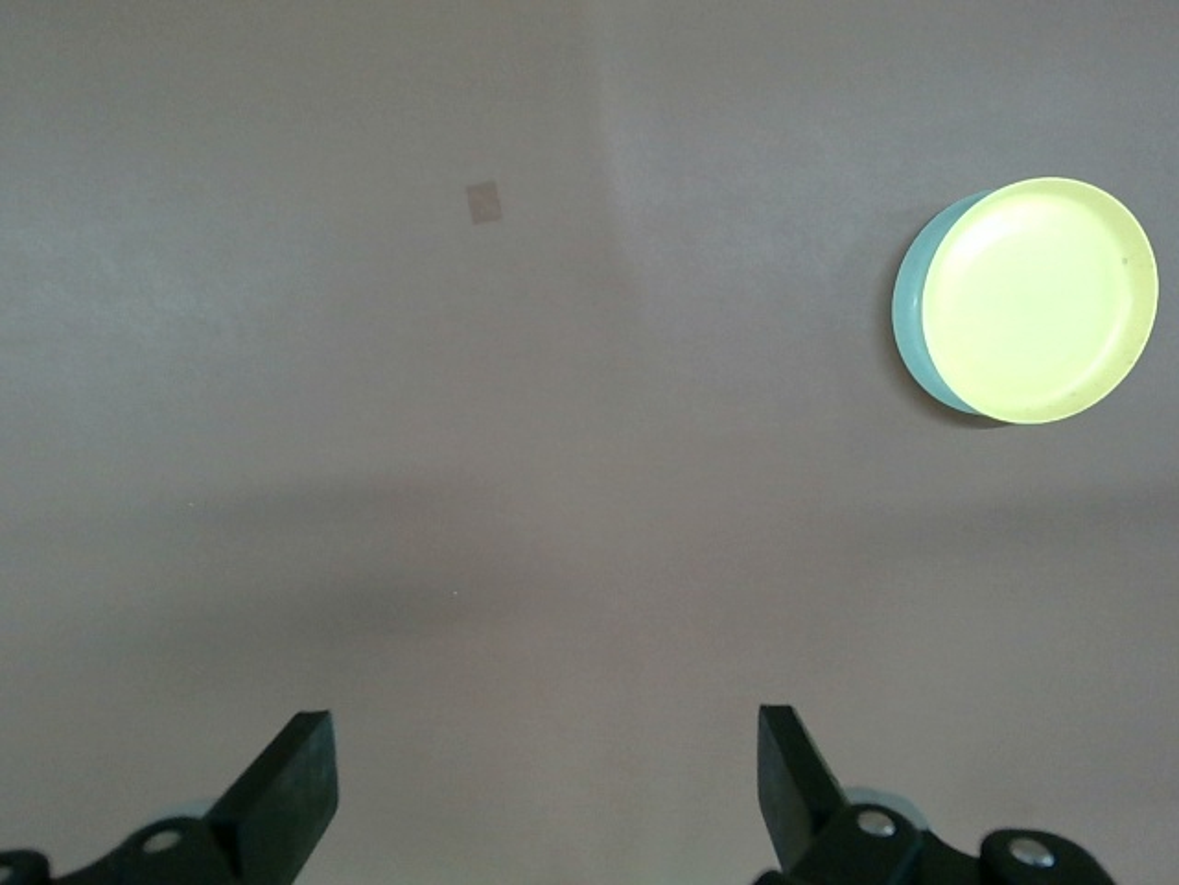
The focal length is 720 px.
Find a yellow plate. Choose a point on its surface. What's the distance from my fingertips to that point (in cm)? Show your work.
Where the fingertips would meet: pixel (550, 720), depth ≈ 16.4 cm
Yellow plate: pixel (1041, 284), depth ≈ 55.6 cm
Forward = object depth − fingertip depth = 55.6 − 16.4 = 39.2 cm
Right of the fingertips ≈ 36.1 cm
Down from the fingertips ≈ -19.2 cm
Total distance = √(forward² + right² + down²) = √(39.2² + 36.1² + (-19.2)²) = 56.6 cm
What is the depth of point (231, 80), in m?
0.53
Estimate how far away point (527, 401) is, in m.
0.58
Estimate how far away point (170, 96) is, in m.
0.53
